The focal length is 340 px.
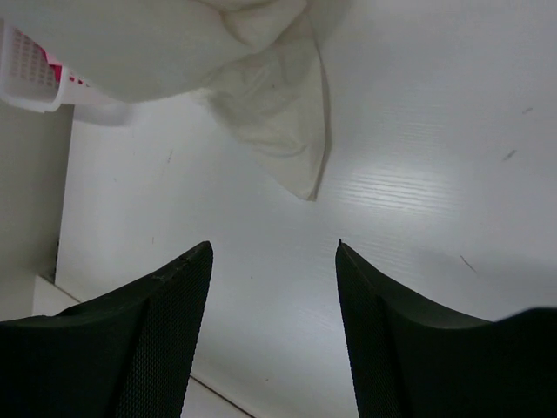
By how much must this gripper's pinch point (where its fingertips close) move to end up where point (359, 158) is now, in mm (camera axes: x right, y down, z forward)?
(80, -68, 195)

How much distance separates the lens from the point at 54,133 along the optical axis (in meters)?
0.70

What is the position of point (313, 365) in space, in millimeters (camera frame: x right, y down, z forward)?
(30, 171, 367)

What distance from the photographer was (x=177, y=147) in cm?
50.0

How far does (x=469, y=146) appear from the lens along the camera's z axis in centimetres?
29.1

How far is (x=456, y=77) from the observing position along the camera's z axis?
29.8 cm

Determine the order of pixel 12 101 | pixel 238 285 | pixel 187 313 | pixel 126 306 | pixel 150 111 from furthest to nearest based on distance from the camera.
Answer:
pixel 12 101, pixel 150 111, pixel 238 285, pixel 187 313, pixel 126 306

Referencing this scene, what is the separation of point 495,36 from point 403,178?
0.14 meters

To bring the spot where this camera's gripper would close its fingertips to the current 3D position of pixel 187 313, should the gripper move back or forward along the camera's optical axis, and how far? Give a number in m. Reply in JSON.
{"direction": "back", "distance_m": 0.035}

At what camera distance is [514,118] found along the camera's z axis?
0.27 metres

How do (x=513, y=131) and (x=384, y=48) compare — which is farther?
(x=384, y=48)

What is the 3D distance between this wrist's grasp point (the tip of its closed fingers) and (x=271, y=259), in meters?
0.26

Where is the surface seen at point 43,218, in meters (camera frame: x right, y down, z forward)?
(-0.516, 0.025, 0.717)

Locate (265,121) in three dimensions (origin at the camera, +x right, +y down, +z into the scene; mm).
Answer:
(-25, -102, 411)

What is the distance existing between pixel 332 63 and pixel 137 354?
13.90 inches

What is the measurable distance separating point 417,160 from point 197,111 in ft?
1.01

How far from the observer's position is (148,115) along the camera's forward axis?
1.779ft

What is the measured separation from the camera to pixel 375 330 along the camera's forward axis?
0.274 ft

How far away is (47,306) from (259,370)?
55.0 centimetres

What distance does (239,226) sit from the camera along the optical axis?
430 mm

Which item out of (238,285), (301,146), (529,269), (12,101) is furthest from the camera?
(12,101)

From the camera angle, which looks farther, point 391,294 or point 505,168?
point 505,168

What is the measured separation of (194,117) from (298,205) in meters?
0.21

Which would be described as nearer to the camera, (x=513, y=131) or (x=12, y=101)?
(x=513, y=131)

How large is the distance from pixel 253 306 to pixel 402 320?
1.198ft

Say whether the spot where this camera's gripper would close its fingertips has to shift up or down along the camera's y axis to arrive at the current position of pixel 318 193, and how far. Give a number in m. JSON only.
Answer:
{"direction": "up", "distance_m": 0.033}

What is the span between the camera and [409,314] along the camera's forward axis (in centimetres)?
7.3
